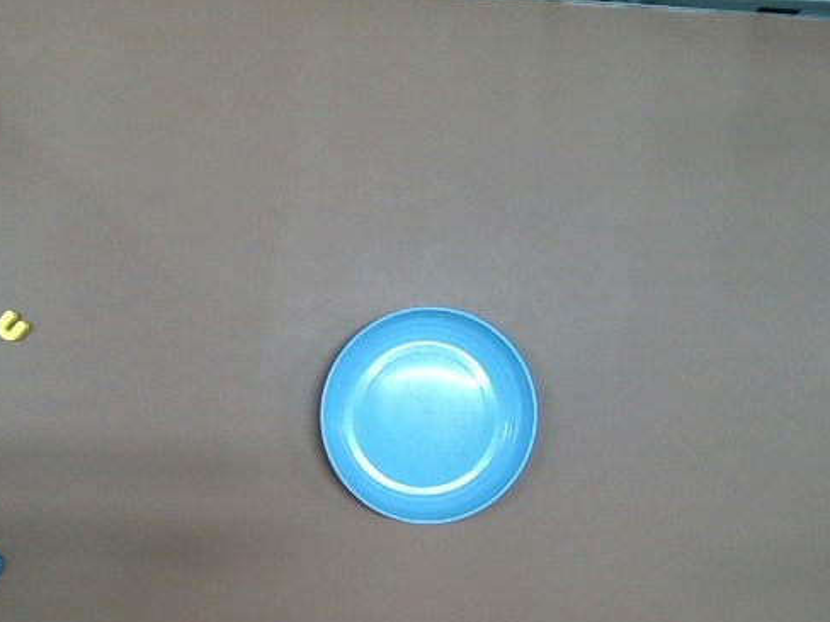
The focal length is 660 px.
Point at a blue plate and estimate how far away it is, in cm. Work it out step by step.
Pixel: (429, 401)
Edges: (322, 415), (536, 415)
Size in pixels = 536 - 322 = 214 px
Actual size ~ 19.5 cm
Depth = focal length * actual size / size in pixels = 660 * 19.5 / 214 = 60.1 cm
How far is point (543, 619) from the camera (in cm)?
63.0
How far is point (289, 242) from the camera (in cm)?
61.3
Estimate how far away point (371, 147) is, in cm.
61.0
